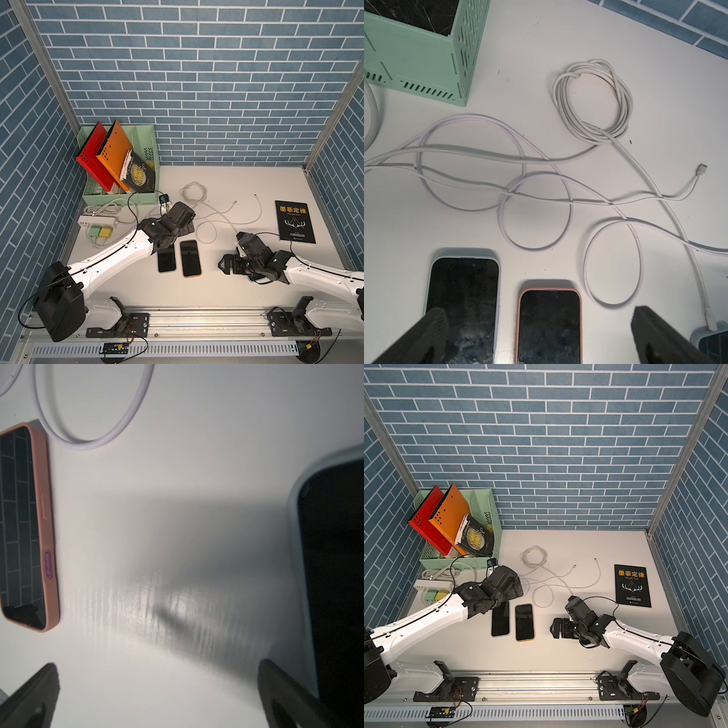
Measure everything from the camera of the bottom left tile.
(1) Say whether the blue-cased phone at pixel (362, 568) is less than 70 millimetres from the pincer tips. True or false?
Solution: false
